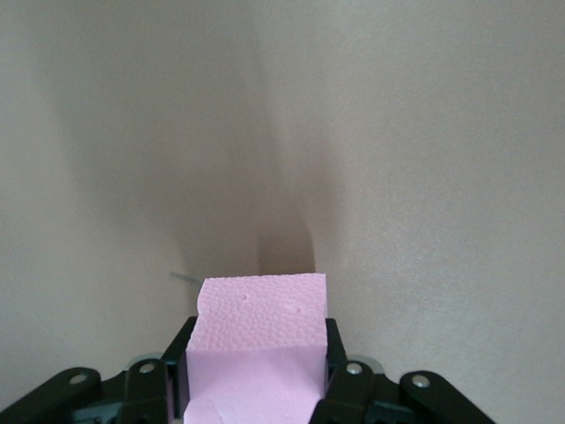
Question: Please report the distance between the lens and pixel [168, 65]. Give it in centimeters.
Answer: The depth is 18.2 centimeters.

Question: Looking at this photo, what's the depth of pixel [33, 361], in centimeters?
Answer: Maybe 22.5 centimeters.

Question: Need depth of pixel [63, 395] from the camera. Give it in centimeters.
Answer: The camera is 10.1 centimeters from pixel [63, 395].

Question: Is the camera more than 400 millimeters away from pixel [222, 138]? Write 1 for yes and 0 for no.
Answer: 0

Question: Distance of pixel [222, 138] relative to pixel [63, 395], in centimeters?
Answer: About 12.7 centimeters.

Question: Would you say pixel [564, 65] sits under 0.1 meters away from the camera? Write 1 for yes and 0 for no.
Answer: 0

